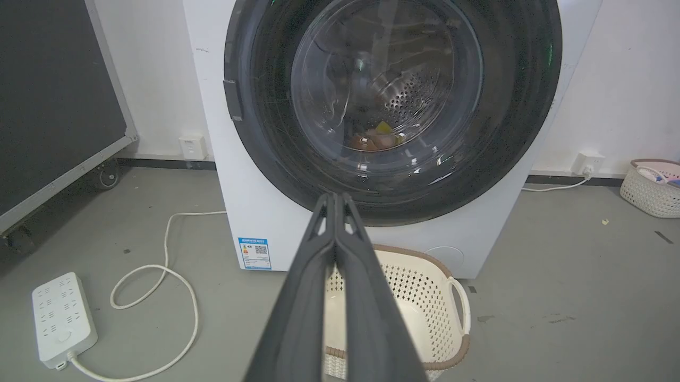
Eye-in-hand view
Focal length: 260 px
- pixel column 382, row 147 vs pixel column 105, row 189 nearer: Pixel column 382, row 147
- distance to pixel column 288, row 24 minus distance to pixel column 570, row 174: -0.712 m
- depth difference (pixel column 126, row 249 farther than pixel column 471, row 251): 0.153 m
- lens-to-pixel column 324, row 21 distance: 0.385 m
